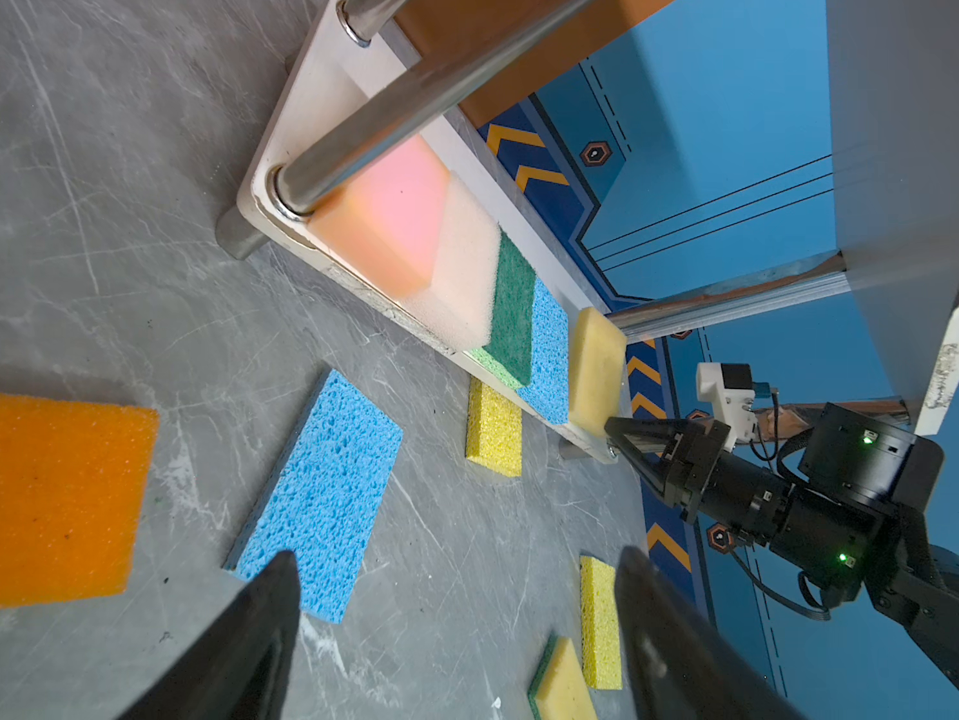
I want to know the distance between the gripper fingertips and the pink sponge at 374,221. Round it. 0.18m
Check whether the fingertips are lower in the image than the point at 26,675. no
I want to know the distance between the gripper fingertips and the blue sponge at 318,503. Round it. 0.19m
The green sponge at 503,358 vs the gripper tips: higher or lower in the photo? higher
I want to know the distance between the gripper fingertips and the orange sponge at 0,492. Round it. 0.17m
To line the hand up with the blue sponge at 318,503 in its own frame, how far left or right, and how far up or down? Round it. left: 0.08m; down: 0.12m
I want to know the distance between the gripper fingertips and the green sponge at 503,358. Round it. 0.24m
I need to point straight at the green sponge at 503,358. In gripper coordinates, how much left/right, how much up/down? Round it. right: 0.04m; down: 0.08m
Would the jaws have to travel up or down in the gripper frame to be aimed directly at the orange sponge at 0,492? down
